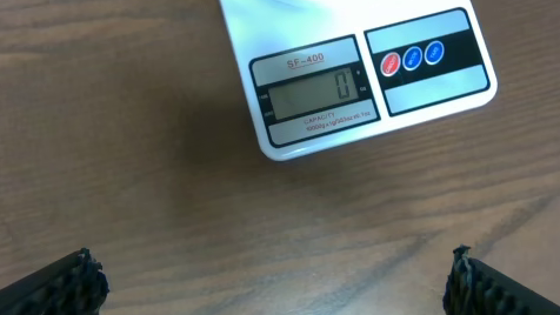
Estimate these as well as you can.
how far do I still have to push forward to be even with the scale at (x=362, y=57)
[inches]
Around 6.3 inches to go.

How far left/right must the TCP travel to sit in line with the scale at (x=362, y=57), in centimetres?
It comes to 5.2 centimetres to the right.

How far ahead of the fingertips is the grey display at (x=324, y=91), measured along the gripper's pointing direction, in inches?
About 5.8 inches along the axis.

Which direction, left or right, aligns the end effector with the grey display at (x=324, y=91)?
Right, that's it.

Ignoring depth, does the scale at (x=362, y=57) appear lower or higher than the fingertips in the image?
The scale at (x=362, y=57) is higher in the image.

